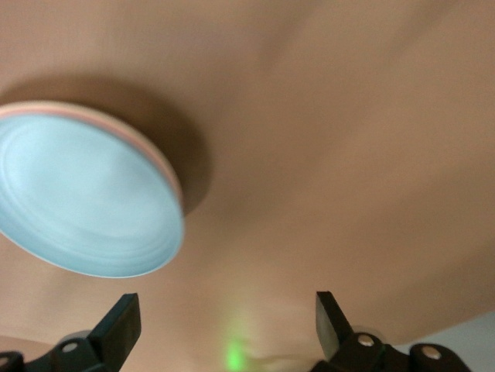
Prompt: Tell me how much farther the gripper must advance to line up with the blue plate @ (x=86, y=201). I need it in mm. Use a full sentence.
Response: The remaining forward travel before the fingers are even with the blue plate @ (x=86, y=201) is 135 mm.

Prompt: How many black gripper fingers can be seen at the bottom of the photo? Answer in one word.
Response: Two

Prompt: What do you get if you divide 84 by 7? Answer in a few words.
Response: It is 12

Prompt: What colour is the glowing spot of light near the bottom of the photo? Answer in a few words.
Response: Bright green

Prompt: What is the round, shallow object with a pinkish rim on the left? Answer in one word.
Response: Plate

